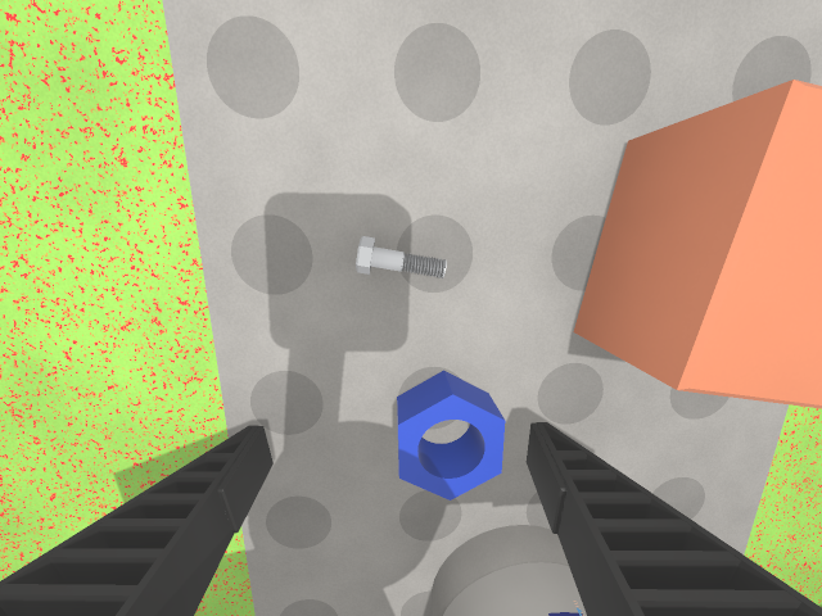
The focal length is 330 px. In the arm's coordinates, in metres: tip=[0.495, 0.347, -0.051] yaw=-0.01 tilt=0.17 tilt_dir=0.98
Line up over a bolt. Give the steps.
Bolt: at (396, 261)
Spot straight below the gripper: (396, 427)
Offset right in the picture ≈ 0.002 m
Offset up in the picture ≈ 0.059 m
Picture right, in the arm's axes = (cos(yaw), sin(yaw)) = (cos(-0.01), sin(-0.01)) = (1.000, -0.010)
Picture up, in the arm's axes = (-sin(yaw), cos(yaw)) = (0.010, 1.000)
Move = offset right × picture right + offset up × picture up = 0.002 × (1.000, -0.010) + 0.059 × (0.010, 1.000) = (0.003, 0.059) m
Target = tip + move = (0.495, 0.347) + (0.003, 0.059) = (0.498, 0.406) m
Length of the move = √(0.003² + 0.059²) = 0.059 m
Lined up before the move (within 0.02 m)? 0.059 ≥ 0.02, so no
